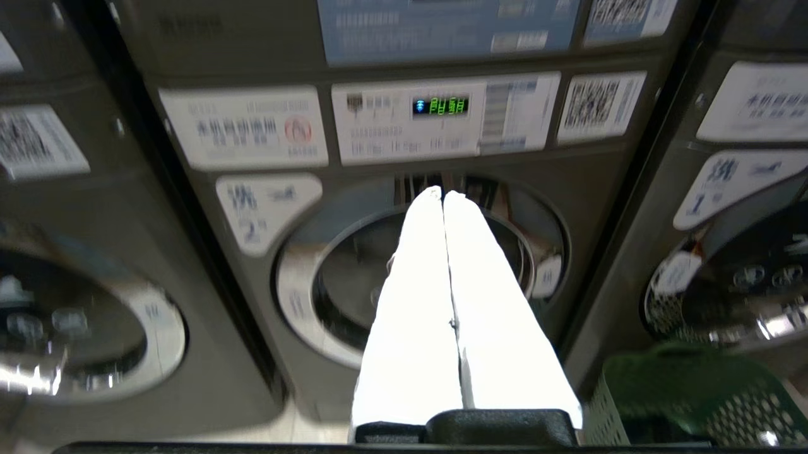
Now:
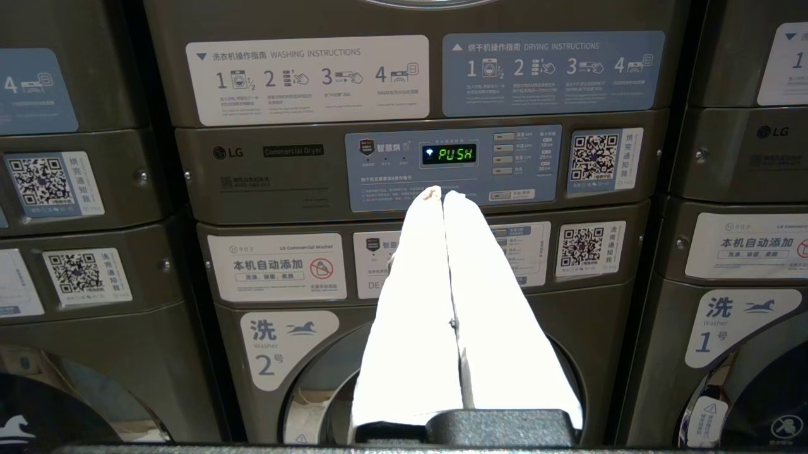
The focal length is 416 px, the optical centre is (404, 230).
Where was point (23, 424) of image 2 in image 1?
[17, 284]
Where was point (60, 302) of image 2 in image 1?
[9, 175]
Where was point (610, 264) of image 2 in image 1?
[618, 125]
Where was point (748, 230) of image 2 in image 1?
[782, 85]
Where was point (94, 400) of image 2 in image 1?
[81, 264]
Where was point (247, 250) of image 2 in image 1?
[209, 109]
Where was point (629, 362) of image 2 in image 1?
[616, 221]
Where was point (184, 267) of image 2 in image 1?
[141, 129]
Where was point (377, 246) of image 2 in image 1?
[360, 106]
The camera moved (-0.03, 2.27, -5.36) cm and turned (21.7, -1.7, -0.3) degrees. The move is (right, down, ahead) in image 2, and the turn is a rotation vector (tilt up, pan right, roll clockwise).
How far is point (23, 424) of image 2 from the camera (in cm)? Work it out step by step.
Same point in image 1: (17, 284)
Lens distortion: small
With the camera's turn undone = (17, 284) rotated by (-21.7, 1.7, 0.3) degrees = (-10, 455)
Parallax in x = -10 - 23 = -33 px
Pixels from centre = -10 - 404 = -414 px
Depth = (focal length · move right - pixels from centre · move ahead) / parallax = (416 · (-0.03) - (-414) · (-5.36)) / (-33) = (-12.48 - 2219.04) / (-33) = -2231.52 / (-33) = 67.6 cm
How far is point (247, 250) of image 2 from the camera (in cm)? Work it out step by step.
Same point in image 1: (209, 109)
Lens distortion: small
With the camera's turn undone = (209, 109) rotated by (-21.7, 1.7, 0.3) degrees = (231, 270)
Parallax in y = 270 - 250 = 20 px
Pixels from centre = 270 - 230 = 40 px
Depth = (focal length · move down - pixels from centre · move ahead) / parallax = (416 · 2.27 - 40 · (-5.36)) / 20 = (944.32 - (-214.4)) / 20 = 1158.72 / 20 = 57.9 cm
